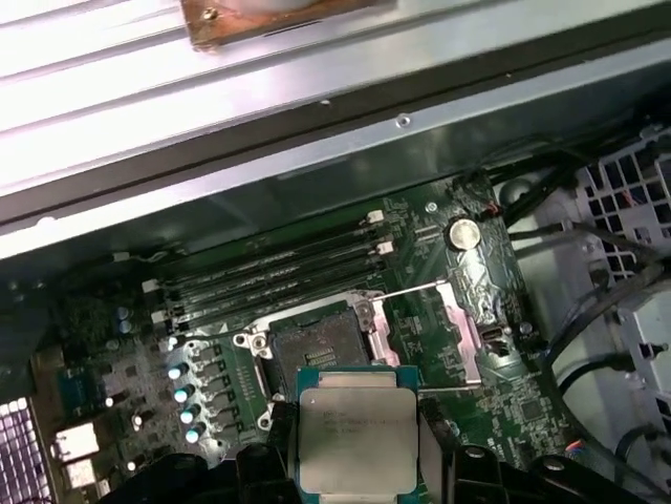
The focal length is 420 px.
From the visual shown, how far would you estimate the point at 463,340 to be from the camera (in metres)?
0.225

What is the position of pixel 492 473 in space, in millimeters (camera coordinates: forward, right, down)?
(103, 40, 54)

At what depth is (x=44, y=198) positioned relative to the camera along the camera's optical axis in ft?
0.415

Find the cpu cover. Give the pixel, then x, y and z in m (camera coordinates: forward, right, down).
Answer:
(458,320), at (0.225, 0.068, 0.035)

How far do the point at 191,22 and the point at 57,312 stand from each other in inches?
8.77

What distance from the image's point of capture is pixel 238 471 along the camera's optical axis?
4.10 inches

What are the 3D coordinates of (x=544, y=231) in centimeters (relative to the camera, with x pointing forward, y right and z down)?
(29.4, 15.0, -1.8)

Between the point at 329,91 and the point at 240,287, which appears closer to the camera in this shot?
the point at 240,287

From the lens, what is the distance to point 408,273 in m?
0.276

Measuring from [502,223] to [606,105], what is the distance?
88 millimetres

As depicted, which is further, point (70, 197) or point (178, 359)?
point (178, 359)

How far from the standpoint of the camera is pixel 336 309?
271mm

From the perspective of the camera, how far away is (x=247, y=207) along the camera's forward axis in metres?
0.207

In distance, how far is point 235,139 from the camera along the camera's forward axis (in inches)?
5.02

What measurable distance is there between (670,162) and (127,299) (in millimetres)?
326

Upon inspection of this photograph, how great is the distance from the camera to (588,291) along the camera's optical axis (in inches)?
11.40

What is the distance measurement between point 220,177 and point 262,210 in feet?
0.313

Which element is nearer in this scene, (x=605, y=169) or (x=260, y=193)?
(x=260, y=193)
